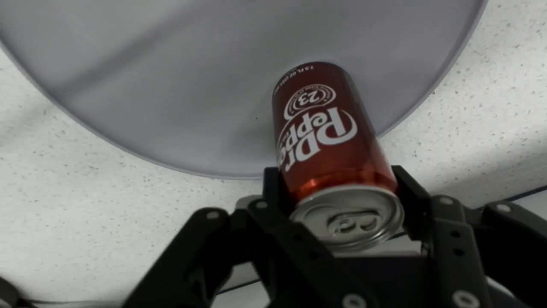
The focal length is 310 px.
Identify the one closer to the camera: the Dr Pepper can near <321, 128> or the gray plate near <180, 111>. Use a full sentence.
In the depth comparison of the Dr Pepper can near <321, 128> and the gray plate near <180, 111>, the closer one is the Dr Pepper can.

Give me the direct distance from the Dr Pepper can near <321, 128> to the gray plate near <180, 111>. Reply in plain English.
Straight-line distance, the Dr Pepper can near <321, 128> to the gray plate near <180, 111>: 11.6cm.

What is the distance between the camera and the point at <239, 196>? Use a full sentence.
The photo places the point at <239, 196> at a depth of 29.2cm.

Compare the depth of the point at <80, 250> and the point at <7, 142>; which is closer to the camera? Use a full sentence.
The nearer to the camera, of the point at <80, 250> and the point at <7, 142>, is the point at <7, 142>.

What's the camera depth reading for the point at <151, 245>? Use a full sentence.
The estimated depth of the point at <151, 245> from the camera is 34.2cm.

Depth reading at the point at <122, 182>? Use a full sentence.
From where the picture was taken, the point at <122, 182> is about 27.3cm away.

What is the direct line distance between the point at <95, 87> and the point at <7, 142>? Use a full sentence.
The 3D distance between the point at <95, 87> and the point at <7, 142> comes to 10.1cm.

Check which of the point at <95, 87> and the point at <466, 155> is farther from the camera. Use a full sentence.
Of the point at <95, 87> and the point at <466, 155>, the one sitting further away is the point at <466, 155>.

